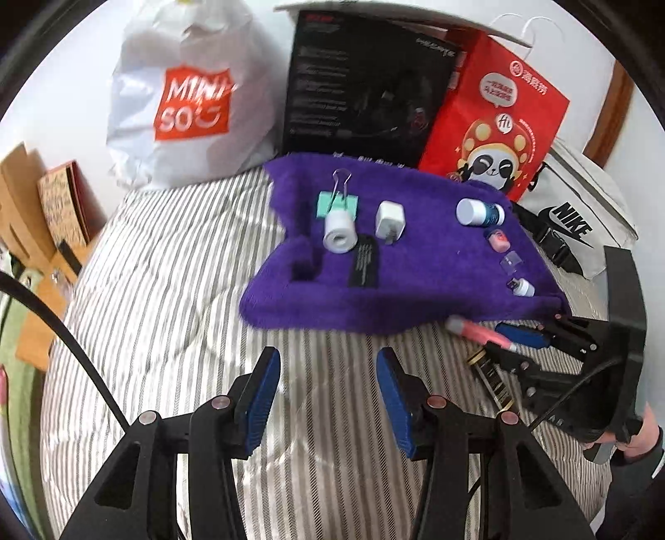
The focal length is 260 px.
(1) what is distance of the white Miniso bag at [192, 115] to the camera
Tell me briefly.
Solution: That's 0.187 m.
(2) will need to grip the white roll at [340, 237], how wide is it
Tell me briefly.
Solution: Probably around 0.028 m.
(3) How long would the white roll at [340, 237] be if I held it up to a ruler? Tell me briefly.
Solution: Looks like 0.042 m.
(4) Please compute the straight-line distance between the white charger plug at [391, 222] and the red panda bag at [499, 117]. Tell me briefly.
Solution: Just about 0.268 m.
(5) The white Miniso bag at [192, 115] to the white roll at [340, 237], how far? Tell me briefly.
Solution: That's roughly 0.201 m.
